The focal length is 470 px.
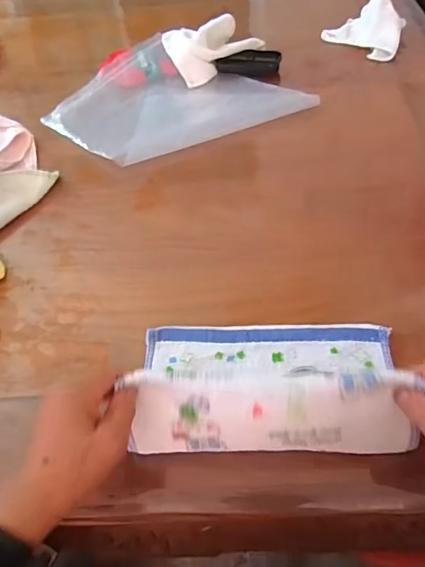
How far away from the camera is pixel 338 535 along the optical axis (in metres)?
0.561

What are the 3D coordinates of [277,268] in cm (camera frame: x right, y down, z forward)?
(8.0, -2.1, 58.1)

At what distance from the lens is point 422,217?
0.589m

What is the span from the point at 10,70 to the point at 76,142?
28.6 cm

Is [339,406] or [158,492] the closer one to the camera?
[339,406]

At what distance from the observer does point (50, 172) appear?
654mm

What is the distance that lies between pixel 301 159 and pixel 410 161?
14.8 cm

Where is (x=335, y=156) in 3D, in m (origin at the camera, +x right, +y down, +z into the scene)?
(0.175, -0.183, 0.657)

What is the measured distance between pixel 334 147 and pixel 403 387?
400 millimetres

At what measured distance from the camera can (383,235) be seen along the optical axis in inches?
22.83

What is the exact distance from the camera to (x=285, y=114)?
71.8 cm

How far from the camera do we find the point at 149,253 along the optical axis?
587 millimetres

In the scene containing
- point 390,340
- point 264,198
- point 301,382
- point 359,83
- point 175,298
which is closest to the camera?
point 301,382

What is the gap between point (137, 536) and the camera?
22.37 inches

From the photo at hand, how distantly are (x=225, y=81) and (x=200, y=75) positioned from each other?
0.045 m

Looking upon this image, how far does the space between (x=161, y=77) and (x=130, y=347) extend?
51.3 cm

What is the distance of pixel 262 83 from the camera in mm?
760

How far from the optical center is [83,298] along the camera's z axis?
55.4 centimetres

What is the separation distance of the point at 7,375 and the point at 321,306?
1.175 ft

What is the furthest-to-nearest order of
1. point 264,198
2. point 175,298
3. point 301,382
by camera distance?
1. point 264,198
2. point 175,298
3. point 301,382

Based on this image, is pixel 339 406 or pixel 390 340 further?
pixel 390 340

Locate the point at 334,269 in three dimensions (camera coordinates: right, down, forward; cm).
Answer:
(14.8, -1.9, 56.9)
